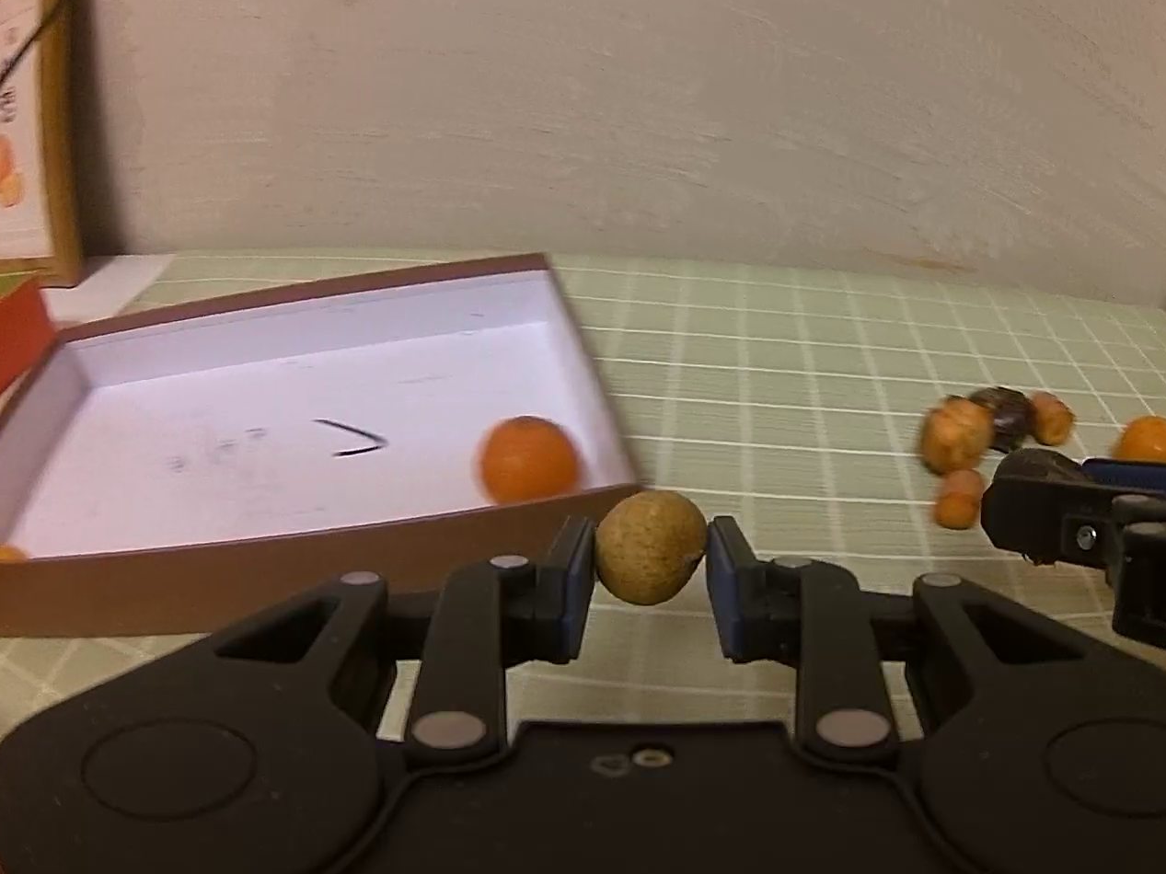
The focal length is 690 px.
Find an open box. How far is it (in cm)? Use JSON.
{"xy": [320, 557], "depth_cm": 20.0}
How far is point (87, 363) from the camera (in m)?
0.320
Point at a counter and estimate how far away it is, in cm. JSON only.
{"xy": [807, 373], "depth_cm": 37.3}
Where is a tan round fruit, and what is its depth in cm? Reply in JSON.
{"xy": [650, 546], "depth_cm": 13.8}
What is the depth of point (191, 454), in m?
0.285
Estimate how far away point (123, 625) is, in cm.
19.0
